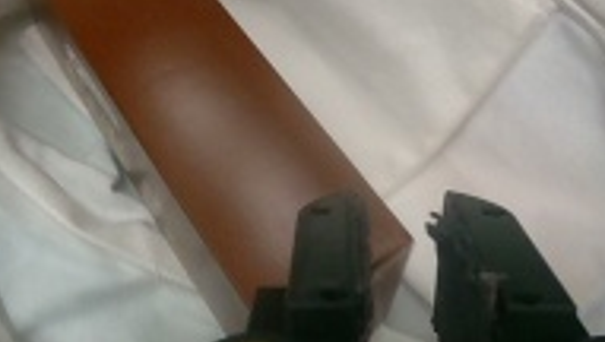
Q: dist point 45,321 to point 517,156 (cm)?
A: That's roughly 17.7 centimetres.
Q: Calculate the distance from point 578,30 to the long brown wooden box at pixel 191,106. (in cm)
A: Approximately 13.7 centimetres.
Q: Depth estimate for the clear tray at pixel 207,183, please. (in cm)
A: This image doesn't seem to have a clear tray in it.
